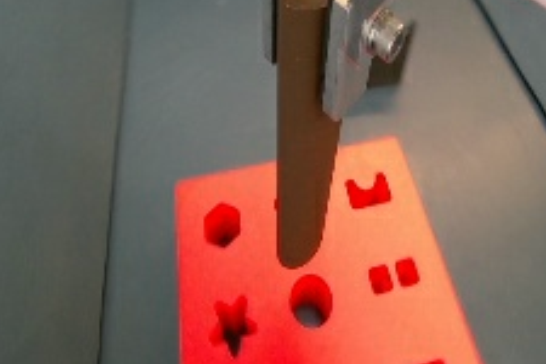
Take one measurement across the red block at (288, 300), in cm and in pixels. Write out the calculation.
True span ≈ 22.8 cm
Edge pixels: (181, 304), (455, 294)
Span in the image = √((455 - 181)² + (304 - 294)²) = 274 px
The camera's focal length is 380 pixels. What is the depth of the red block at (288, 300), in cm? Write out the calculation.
Distance = focal length · true span / span in the image = 380 · 22.8 / 274 = 31.6 cm
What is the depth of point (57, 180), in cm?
35.7
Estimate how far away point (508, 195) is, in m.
0.424
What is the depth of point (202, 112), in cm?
47.2
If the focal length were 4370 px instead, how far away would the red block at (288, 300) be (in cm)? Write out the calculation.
Distance = focal length · true span / span in the image = 4370 · 22.8 / 274 = 363.6 cm
